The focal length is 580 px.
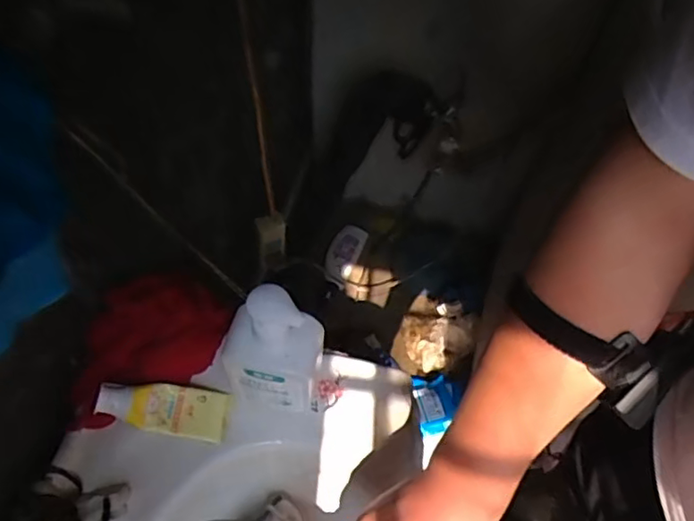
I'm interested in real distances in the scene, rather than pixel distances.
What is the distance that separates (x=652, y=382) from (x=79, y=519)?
1.570ft

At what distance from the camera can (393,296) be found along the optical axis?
4.785 ft

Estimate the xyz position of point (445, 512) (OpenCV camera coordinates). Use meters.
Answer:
(0.070, 0.178, 0.410)

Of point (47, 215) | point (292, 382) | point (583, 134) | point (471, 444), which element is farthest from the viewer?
point (583, 134)

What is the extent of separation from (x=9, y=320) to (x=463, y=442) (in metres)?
0.294

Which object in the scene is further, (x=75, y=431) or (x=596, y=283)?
(x=75, y=431)

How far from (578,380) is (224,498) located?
1.254 ft

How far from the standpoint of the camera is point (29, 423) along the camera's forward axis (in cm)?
49.1

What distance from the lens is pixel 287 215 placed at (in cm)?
125.3

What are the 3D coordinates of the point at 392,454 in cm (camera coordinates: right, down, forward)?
(4.4, 18.9, 56.5)

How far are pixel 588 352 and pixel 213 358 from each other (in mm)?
372

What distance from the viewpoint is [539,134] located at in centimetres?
119.9

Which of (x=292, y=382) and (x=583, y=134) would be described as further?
(x=583, y=134)

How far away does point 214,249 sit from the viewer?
2.972 feet

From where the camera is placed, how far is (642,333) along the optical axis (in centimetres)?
37.1

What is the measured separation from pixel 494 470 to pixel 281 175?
0.865 m

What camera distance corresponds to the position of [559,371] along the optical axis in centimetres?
37.3

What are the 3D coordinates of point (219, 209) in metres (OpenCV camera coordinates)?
(-0.191, -0.077, 0.866)

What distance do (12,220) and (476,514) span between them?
0.347 meters

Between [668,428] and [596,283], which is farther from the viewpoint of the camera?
[668,428]

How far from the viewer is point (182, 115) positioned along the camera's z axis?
660 millimetres

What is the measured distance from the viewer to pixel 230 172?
84.3 cm

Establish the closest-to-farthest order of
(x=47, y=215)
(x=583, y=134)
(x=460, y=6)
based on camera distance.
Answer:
1. (x=47, y=215)
2. (x=460, y=6)
3. (x=583, y=134)
